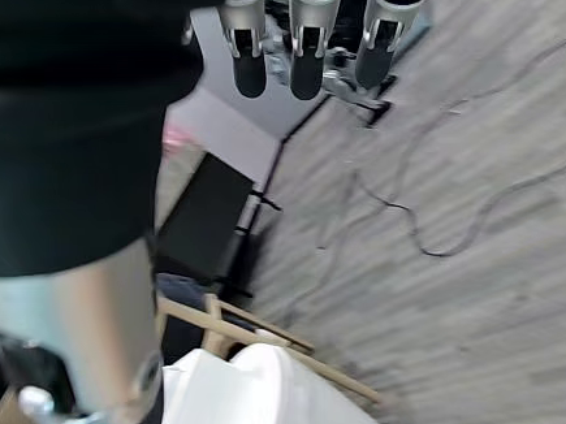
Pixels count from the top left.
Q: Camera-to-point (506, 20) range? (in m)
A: 1.495 m
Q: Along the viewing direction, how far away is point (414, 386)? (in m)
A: 1.147 m
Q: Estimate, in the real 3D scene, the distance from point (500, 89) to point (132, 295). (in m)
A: 1.570 m
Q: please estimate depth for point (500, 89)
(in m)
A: 1.366 m
